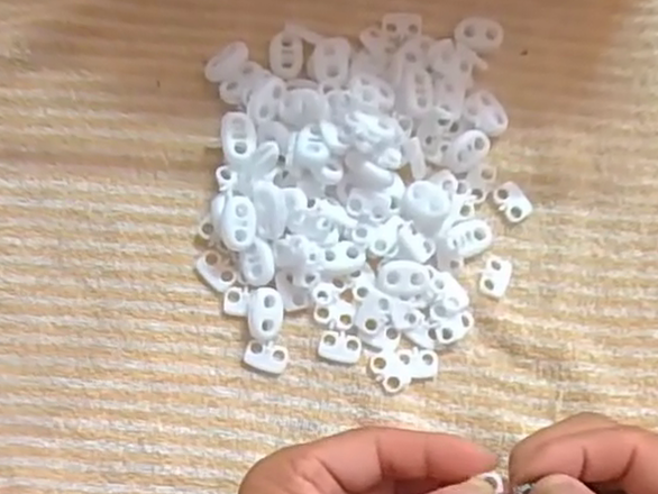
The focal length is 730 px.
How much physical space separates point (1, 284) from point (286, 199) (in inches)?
5.10

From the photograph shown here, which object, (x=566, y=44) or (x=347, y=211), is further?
(x=566, y=44)

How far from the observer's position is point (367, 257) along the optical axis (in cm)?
32.4

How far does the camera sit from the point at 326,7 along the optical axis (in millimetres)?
357

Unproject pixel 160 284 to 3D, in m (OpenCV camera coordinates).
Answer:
(-0.075, 0.017, 0.317)

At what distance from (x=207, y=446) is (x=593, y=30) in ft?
0.860

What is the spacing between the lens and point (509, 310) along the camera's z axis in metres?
0.330

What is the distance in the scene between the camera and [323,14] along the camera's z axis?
0.357m

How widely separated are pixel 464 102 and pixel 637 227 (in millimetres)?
97

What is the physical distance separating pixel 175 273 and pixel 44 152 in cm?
8.2

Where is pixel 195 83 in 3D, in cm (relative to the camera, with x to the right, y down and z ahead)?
(-6.2, -7.4, 34.5)

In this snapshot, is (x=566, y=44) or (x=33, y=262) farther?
(x=566, y=44)

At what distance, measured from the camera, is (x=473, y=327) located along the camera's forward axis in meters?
0.324

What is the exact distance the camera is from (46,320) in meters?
0.305

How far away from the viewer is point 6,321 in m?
0.304

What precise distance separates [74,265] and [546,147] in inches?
8.67

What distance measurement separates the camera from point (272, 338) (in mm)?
311

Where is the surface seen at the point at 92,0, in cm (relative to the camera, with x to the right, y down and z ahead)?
(-10.9, -11.1, 34.3)

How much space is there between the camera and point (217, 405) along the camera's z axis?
0.999ft

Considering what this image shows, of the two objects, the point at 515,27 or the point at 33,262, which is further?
the point at 515,27

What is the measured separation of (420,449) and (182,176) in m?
0.161
